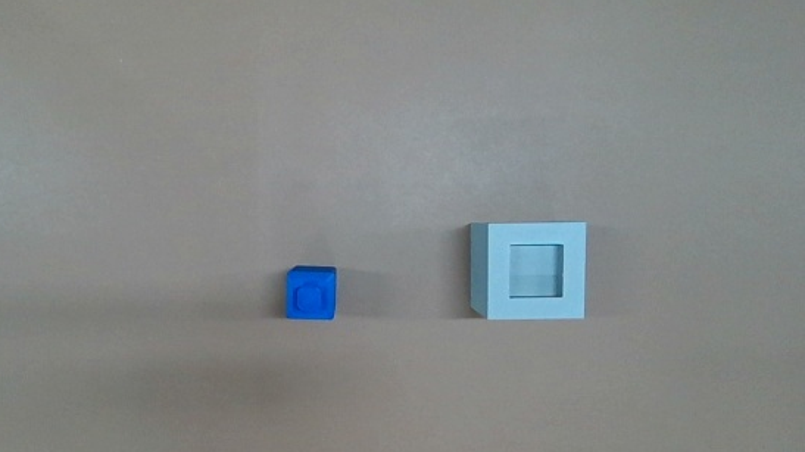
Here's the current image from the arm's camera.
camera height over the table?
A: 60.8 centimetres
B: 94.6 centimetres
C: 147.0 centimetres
A
